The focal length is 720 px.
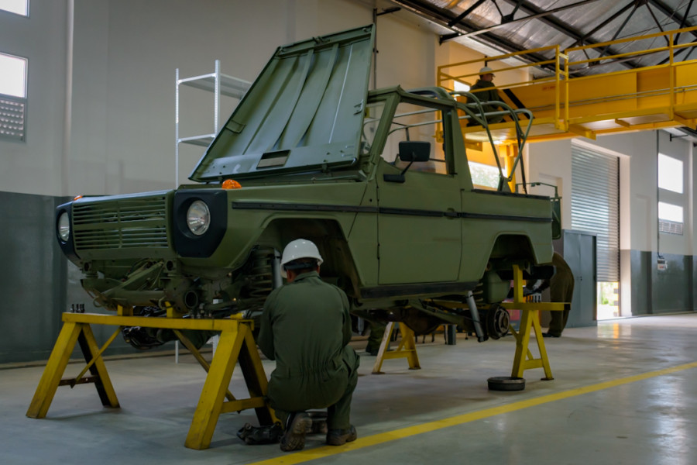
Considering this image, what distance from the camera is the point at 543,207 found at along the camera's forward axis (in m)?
7.02

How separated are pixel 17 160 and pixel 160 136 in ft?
6.64

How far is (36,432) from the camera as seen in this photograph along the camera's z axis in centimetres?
486

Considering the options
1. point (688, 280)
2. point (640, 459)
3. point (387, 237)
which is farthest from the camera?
point (688, 280)

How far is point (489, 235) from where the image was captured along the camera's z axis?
6.32 metres

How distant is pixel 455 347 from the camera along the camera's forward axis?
37.8ft

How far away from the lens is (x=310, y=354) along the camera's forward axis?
14.3 feet

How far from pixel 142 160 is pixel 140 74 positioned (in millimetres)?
1185

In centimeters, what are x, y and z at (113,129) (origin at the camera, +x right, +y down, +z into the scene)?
(-313, -138, 963)

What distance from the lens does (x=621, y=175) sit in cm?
2266

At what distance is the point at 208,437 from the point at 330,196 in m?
1.72

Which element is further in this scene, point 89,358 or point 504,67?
point 504,67

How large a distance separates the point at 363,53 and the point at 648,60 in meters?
15.3

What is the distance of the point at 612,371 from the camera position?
27.3ft

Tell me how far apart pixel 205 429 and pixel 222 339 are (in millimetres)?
549

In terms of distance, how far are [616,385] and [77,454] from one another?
5145 millimetres

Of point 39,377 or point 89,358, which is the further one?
point 39,377

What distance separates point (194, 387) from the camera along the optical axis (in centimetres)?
698

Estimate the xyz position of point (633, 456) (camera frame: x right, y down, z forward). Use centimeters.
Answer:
(168, 131, 425)

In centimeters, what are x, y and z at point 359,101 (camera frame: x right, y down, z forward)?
(9, -103, 571)

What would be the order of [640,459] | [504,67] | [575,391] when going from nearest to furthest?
[640,459] → [575,391] → [504,67]

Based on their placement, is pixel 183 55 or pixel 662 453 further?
pixel 183 55

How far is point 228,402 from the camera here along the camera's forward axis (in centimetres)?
446
